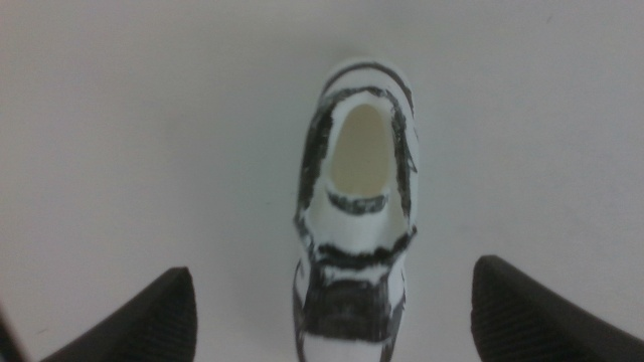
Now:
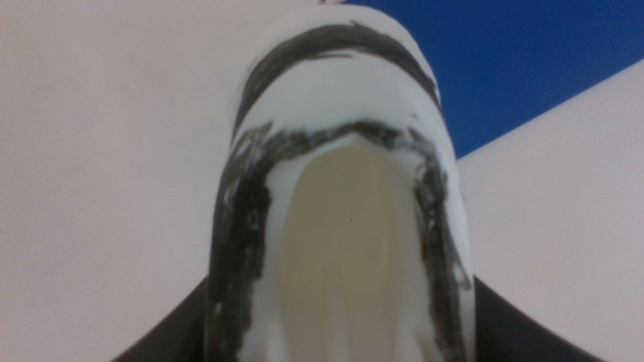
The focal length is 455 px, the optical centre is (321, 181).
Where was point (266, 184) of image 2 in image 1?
moved
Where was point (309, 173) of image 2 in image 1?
moved
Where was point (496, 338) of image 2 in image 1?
on the gripper
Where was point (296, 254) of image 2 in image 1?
moved
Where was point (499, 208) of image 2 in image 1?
out of view
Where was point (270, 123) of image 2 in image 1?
moved
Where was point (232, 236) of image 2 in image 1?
on the gripper
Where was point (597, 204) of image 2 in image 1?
out of view
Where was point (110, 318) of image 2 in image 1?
out of view
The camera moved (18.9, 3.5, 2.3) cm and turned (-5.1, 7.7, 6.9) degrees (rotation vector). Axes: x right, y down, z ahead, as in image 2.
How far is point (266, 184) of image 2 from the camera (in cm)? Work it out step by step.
Same point in image 1: it moved, so can't triangulate
Estimated depth ≈ 7.3 cm
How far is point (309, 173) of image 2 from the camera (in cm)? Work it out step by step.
Same point in image 1: it moved, so can't triangulate
Estimated depth ≈ 9.6 cm
